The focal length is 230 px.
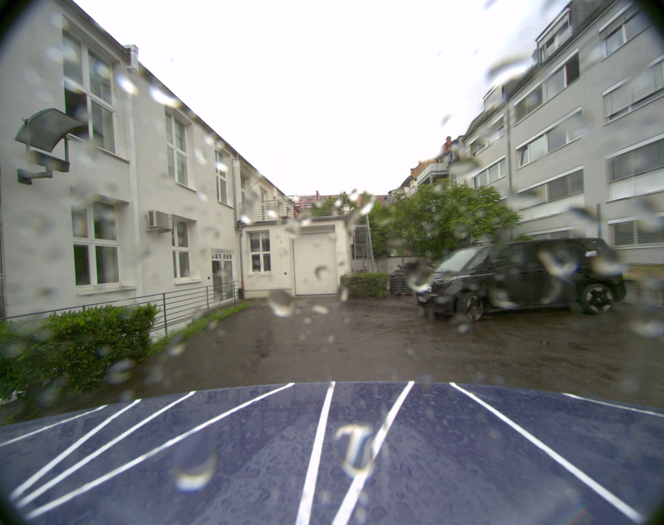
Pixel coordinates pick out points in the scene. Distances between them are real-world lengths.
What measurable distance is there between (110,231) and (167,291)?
7.59ft

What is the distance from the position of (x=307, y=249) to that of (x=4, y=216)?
9670 mm

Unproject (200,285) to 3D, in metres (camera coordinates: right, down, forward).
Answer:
(-5.36, 0.84, 9.41)

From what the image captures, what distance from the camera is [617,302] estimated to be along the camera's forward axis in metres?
5.45

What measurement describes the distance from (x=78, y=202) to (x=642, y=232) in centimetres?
2289

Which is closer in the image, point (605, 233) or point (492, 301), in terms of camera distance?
point (492, 301)

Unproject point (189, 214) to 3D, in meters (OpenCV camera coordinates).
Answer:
(-5.53, -1.95, 8.97)

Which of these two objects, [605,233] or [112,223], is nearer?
[112,223]

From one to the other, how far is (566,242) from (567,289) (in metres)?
12.6

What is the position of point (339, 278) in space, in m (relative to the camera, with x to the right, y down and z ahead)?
(0.30, 0.68, 11.91)

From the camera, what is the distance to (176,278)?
8691 mm

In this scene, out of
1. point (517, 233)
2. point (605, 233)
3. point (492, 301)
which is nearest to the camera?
point (492, 301)

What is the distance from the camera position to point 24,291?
175 inches

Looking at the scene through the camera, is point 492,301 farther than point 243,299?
No

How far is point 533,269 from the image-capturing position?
17.4ft

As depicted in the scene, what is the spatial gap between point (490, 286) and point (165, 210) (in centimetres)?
989

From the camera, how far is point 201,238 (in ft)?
31.5

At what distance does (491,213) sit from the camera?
14686 mm

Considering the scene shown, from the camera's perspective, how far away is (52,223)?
492 centimetres

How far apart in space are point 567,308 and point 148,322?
8631mm

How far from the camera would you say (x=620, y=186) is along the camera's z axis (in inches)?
425

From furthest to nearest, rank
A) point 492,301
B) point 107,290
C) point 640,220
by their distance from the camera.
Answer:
1. point 640,220
2. point 107,290
3. point 492,301

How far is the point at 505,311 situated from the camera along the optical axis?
537 centimetres
